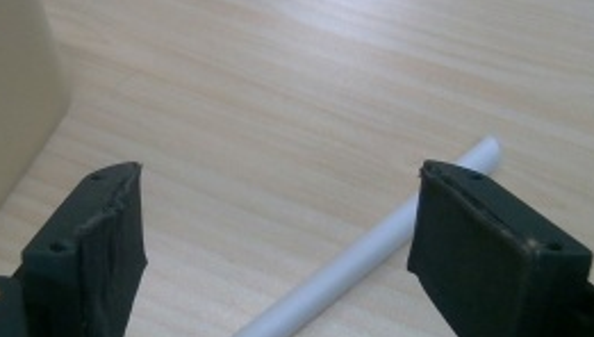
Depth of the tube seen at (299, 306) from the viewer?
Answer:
18.4 cm
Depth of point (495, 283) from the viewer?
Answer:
7.9 cm
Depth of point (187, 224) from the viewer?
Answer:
19.7 cm
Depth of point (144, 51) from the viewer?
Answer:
24.0 cm
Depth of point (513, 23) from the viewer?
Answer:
28.0 cm
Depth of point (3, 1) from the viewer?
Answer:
15.1 cm
